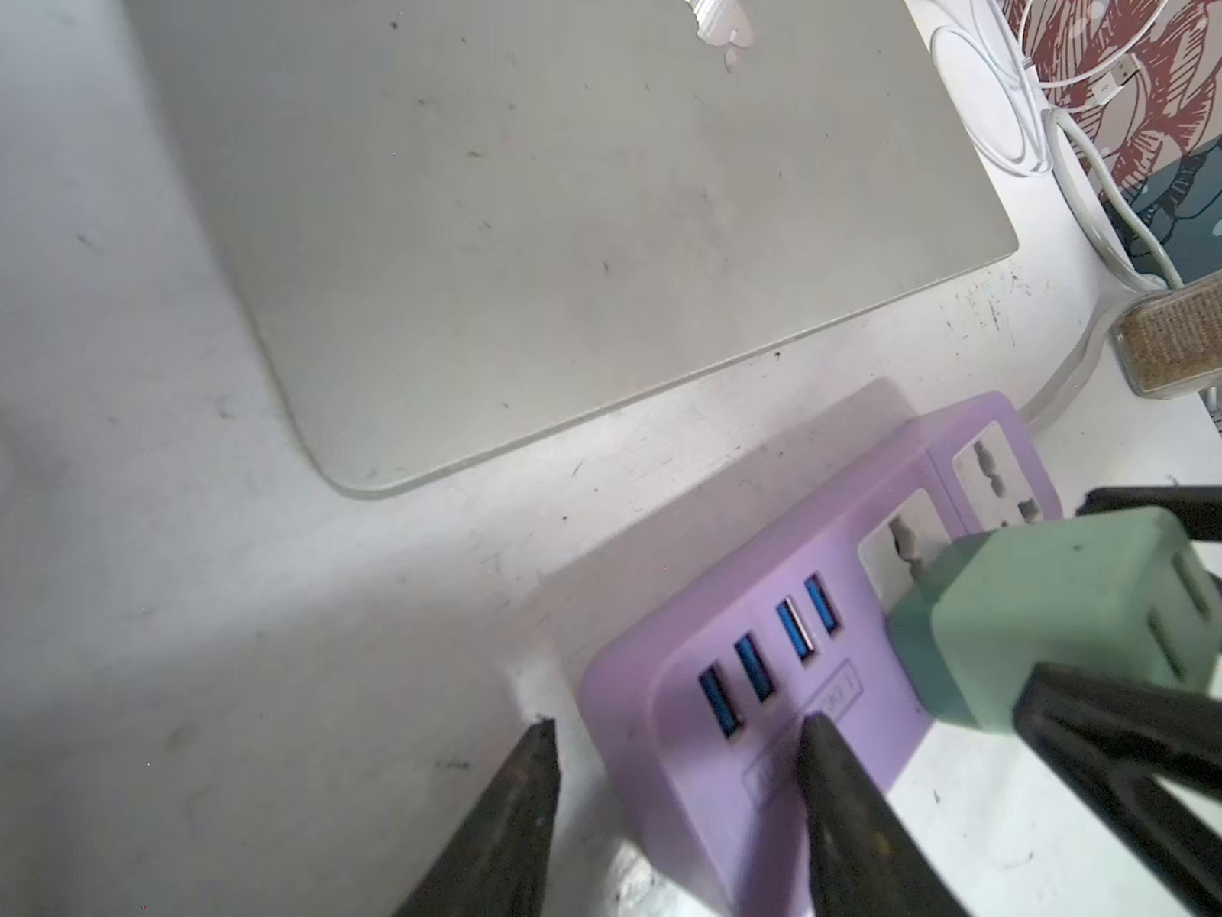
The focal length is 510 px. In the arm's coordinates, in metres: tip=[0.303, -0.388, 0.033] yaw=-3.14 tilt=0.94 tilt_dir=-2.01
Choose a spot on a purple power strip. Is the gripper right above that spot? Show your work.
Purple power strip: pixel (697, 746)
Spot straight below the gripper: (671, 740)
Offset right in the picture ≈ -0.001 m
Offset up in the picture ≈ 0.000 m
Picture right, in the arm's axes = (cos(yaw), sin(yaw)) = (cos(-3.14), sin(-3.14)) = (-1.000, -0.002)
Picture up, in the arm's axes = (-sin(yaw), cos(yaw)) = (0.002, -1.000)
Move = offset right × picture right + offset up × picture up = -0.001 × (-1.000, -0.002) + 0.000 × (0.002, -1.000) = (0.001, 0.000) m
Target = tip + move = (0.303, -0.388) + (0.001, 0.000) = (0.304, -0.388) m
Length of the move = √(0.001² + 0.000²) = 0.001 m
Lined up (within 0.02 m)? 0.001 < 0.02, so yes
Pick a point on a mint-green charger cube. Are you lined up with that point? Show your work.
Mint-green charger cube: pixel (1094, 594)
Spot straight below the gripper: (671, 740)
Offset right in the picture ≈ 0.051 m
Offset up in the picture ≈ 0.023 m
Picture right, in the arm's axes = (cos(yaw), sin(yaw)) = (cos(-3.14), sin(-3.14)) = (-1.000, -0.002)
Picture up, in the arm's axes = (-sin(yaw), cos(yaw)) = (0.002, -1.000)
Move = offset right × picture right + offset up × picture up = 0.051 × (-1.000, -0.002) + 0.023 × (0.002, -1.000) = (-0.051, -0.023) m
Target = tip + move = (0.303, -0.388) + (-0.051, -0.023) = (0.252, -0.411) m
Length of the move = √((-0.051)² + (-0.023)²) = 0.056 m
Lined up (within 0.02 m)? 0.056 ≥ 0.02, so no
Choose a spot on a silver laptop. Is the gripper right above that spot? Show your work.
Silver laptop: pixel (529, 205)
Spot straight below the gripper: (671, 740)
Offset right in the picture ≈ -0.035 m
Offset up in the picture ≈ 0.105 m
Picture right, in the arm's axes = (cos(yaw), sin(yaw)) = (cos(-3.14), sin(-3.14)) = (-1.000, -0.002)
Picture up, in the arm's axes = (-sin(yaw), cos(yaw)) = (0.002, -1.000)
Move = offset right × picture right + offset up × picture up = -0.035 × (-1.000, -0.002) + 0.105 × (0.002, -1.000) = (0.035, -0.105) m
Target = tip + move = (0.303, -0.388) + (0.035, -0.105) = (0.338, -0.493) m
Length of the move = √(0.035² + (-0.105)²) = 0.111 m
Lined up (within 0.02 m)? 0.111 ≥ 0.02, so no
